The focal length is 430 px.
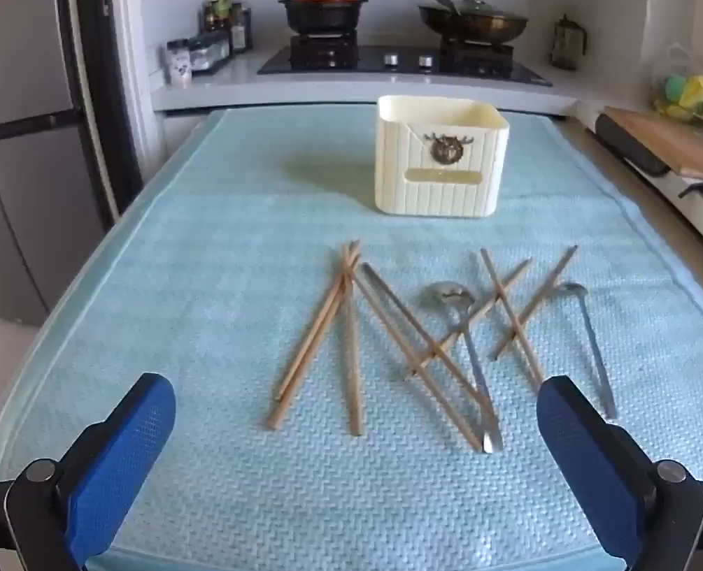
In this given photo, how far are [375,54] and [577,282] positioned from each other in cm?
96.3

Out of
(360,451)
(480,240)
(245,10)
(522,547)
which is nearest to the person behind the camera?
(522,547)

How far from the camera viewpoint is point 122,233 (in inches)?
20.50

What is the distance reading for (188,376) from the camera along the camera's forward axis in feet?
1.149

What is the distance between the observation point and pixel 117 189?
0.976m

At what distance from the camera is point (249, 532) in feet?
0.816

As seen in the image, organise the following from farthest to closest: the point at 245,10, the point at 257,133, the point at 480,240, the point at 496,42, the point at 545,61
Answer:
the point at 545,61, the point at 245,10, the point at 496,42, the point at 257,133, the point at 480,240

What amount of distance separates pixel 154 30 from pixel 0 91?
487mm

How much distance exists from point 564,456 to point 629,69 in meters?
1.261

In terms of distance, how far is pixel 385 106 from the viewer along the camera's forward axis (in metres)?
0.554

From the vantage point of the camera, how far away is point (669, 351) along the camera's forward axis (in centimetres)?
36.0

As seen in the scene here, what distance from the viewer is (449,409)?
1.067 ft

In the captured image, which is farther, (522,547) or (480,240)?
(480,240)

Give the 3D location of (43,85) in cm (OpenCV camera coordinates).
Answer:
(-77.8, -48.5, 79.4)

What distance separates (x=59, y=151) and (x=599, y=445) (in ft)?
4.035

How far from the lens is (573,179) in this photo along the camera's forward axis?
25.93 inches

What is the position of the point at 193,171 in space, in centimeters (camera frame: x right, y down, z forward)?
(-26.1, -18.5, 66.1)

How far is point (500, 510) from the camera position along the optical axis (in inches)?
10.16

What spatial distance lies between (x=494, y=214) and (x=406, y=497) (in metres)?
0.408

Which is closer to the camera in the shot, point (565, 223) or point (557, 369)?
point (557, 369)

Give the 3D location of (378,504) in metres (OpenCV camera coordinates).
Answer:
(0.018, 0.148, 0.266)

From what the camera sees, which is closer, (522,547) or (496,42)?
(522,547)

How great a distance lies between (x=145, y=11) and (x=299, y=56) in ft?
1.445
